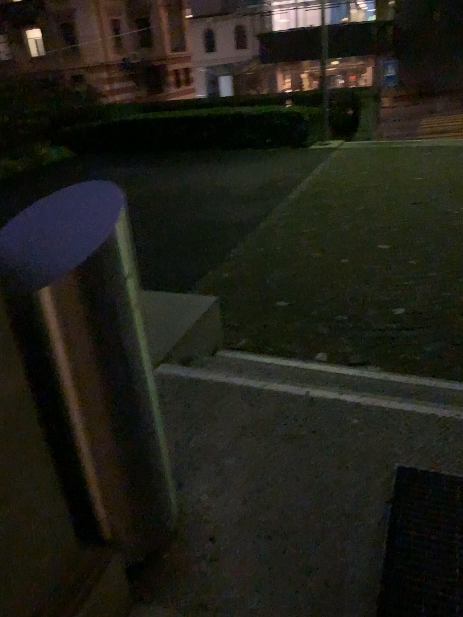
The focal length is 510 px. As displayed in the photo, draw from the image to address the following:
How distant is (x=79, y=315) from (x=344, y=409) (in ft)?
4.23

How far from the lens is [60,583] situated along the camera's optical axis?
1.17m

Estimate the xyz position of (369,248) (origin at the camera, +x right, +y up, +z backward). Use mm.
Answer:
(1304, 504, -4840)

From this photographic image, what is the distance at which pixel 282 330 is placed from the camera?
353 centimetres

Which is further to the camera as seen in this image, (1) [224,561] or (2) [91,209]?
(1) [224,561]

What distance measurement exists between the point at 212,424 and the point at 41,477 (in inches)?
40.2

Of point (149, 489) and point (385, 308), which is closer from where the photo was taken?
point (149, 489)

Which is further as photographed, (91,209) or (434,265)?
(434,265)

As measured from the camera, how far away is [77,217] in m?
1.23

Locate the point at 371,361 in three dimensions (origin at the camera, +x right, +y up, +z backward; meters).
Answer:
(0.84, -0.35, -3.05)

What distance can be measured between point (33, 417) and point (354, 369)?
1994 millimetres

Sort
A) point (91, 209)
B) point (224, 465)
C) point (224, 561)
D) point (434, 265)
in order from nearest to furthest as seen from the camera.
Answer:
1. point (91, 209)
2. point (224, 561)
3. point (224, 465)
4. point (434, 265)

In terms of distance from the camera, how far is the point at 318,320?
3.63 meters

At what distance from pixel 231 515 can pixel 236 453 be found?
0.94ft

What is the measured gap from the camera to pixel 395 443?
186 centimetres

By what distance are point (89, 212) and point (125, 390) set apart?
1.46 feet

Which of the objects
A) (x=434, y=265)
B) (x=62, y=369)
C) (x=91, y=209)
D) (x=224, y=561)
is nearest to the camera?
(x=62, y=369)

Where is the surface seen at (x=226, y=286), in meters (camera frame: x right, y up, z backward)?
(-0.03, 0.13, -4.30)

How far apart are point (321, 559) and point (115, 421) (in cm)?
72

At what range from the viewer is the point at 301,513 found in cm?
162

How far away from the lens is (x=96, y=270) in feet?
3.70

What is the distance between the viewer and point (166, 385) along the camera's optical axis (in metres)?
2.35

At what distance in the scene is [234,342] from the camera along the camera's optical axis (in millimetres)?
3371
